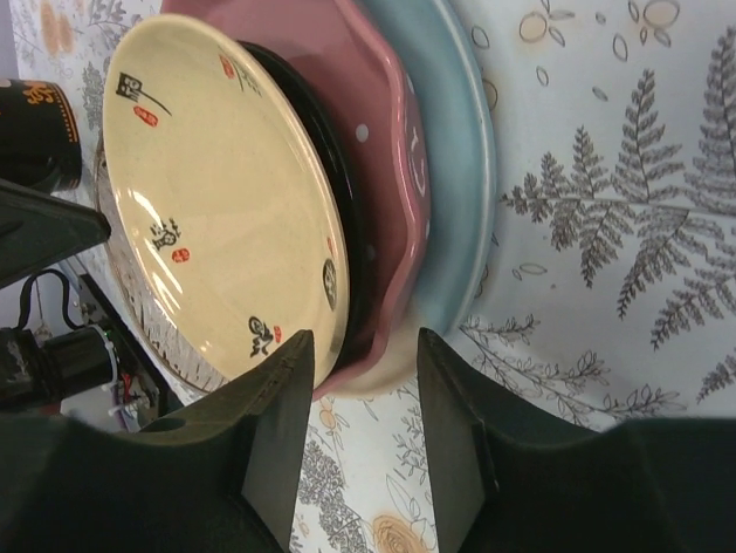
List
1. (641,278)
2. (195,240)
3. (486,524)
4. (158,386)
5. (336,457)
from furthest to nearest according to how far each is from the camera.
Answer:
1. (158,386)
2. (336,457)
3. (195,240)
4. (641,278)
5. (486,524)

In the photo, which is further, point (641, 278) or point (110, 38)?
point (110, 38)

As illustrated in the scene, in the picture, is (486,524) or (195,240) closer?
(486,524)

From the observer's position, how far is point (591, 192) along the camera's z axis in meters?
0.14

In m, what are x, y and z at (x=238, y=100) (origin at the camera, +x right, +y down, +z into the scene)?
(-0.046, -0.063, 0.165)

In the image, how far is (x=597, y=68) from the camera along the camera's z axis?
0.423 feet

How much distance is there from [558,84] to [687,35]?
1.27 inches

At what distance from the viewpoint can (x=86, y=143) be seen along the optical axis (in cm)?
41.6

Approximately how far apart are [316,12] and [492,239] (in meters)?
0.10

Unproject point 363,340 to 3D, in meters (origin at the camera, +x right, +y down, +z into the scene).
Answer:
(-0.002, 0.024, 0.175)

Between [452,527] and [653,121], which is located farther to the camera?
[653,121]

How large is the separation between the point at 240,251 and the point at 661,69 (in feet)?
0.54

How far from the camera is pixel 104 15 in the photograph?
33.1cm

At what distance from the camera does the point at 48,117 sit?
407 mm

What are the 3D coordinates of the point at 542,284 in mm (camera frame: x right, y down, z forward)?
(59, 3, 154)

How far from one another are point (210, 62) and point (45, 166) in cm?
34.6

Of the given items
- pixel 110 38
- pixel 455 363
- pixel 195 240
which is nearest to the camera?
pixel 455 363

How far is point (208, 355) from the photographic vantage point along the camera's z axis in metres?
0.23

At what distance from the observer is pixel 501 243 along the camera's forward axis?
0.530 feet

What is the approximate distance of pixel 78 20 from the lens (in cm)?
36.3

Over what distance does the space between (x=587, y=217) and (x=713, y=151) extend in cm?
3.4

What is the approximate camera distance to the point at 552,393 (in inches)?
6.33

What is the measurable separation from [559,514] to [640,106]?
11.9 cm
